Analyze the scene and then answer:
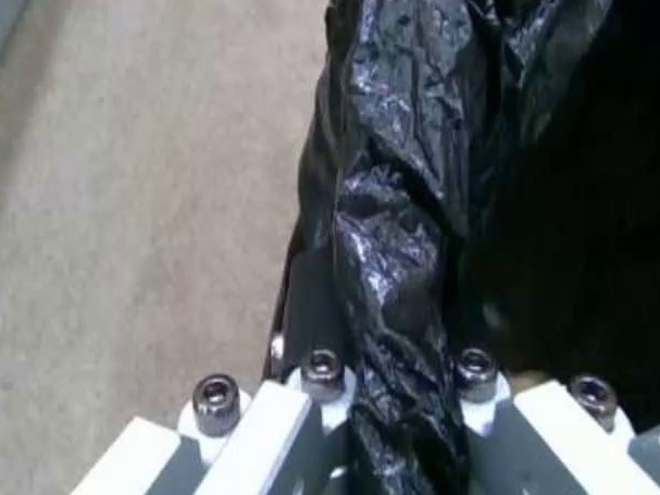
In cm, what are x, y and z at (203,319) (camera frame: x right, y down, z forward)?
(-10.8, 4.6, 45.6)

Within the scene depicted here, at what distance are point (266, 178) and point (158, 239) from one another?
0.352ft

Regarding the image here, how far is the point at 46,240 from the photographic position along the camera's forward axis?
1.601 ft

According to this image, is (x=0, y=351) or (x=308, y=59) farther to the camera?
(x=308, y=59)

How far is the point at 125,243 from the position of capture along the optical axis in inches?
19.04

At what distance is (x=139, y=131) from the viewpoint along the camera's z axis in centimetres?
52.3

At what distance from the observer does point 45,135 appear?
0.526 m

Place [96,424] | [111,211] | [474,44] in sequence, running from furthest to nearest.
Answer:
[111,211], [96,424], [474,44]

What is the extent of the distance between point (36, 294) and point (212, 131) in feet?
0.636

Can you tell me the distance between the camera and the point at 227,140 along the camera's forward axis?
513 mm

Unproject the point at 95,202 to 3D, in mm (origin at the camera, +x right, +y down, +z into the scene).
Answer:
(-222, -32, 499)

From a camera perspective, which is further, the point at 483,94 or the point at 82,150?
the point at 82,150

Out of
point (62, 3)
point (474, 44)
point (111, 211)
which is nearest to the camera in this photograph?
point (474, 44)

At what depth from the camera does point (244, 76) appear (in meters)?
0.535

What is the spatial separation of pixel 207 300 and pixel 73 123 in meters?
0.210

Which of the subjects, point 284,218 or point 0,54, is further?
point 0,54

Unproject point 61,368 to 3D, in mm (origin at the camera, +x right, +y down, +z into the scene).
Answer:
(-228, 77, 449)

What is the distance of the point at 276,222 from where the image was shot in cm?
47.9

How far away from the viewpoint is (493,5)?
0.402ft

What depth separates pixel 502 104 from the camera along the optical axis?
12.4 cm

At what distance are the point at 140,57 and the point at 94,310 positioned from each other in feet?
0.690

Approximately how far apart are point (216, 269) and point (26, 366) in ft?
0.564

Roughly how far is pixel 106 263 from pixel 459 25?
431 mm
